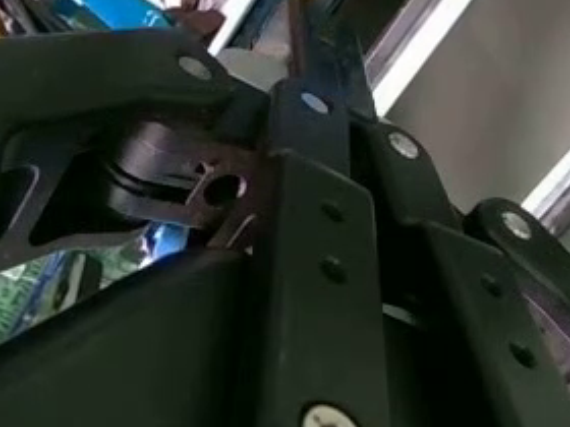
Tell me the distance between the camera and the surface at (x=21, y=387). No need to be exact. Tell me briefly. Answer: The depth is 7 centimetres.
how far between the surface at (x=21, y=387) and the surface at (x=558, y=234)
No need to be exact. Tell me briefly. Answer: It's about 14 centimetres.
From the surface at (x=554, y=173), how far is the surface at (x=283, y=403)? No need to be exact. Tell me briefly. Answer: roughly 13 centimetres
